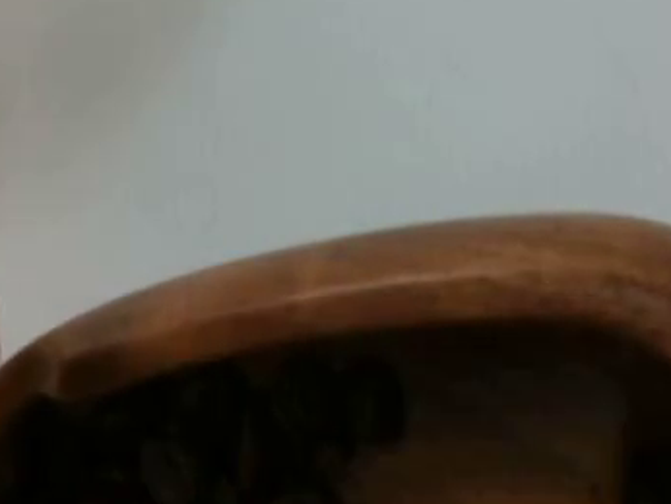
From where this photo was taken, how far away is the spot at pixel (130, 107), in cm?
34
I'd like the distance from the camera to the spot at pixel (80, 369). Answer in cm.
12
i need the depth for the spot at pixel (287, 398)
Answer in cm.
12
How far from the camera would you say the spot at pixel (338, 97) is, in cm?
38
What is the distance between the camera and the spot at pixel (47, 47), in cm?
33
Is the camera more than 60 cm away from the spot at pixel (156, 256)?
No.
